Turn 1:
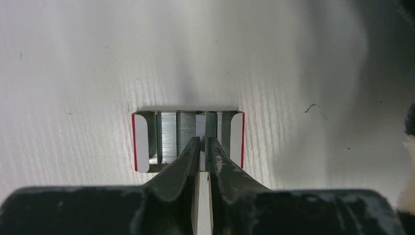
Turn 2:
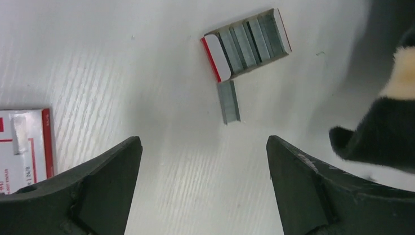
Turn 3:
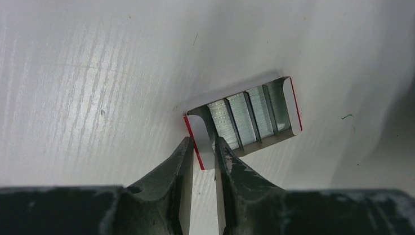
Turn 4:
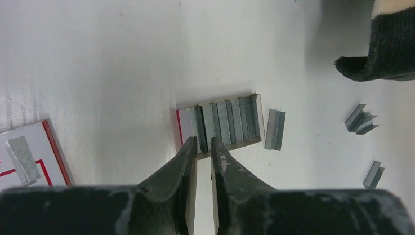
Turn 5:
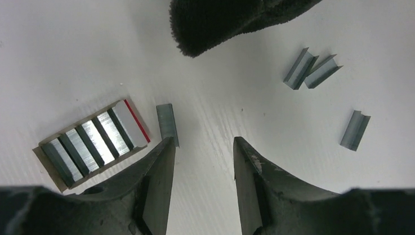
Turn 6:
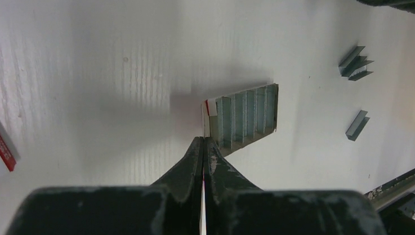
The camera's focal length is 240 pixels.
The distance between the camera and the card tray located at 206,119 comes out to 15.5 centimeters.
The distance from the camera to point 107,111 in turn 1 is 15.9 centimeters.
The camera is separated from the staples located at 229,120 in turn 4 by 19.8 centimeters.
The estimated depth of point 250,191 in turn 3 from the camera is 7.0 centimeters.
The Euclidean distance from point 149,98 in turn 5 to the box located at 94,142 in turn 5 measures 5.4 centimeters.
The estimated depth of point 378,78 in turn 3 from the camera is 17.3 centimeters.
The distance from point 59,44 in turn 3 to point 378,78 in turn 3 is 20.9 centimeters.
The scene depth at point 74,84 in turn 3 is 13.8 centimeters.
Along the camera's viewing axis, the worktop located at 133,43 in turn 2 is 18.4 centimeters out.
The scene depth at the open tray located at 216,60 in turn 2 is 19.3 centimeters.
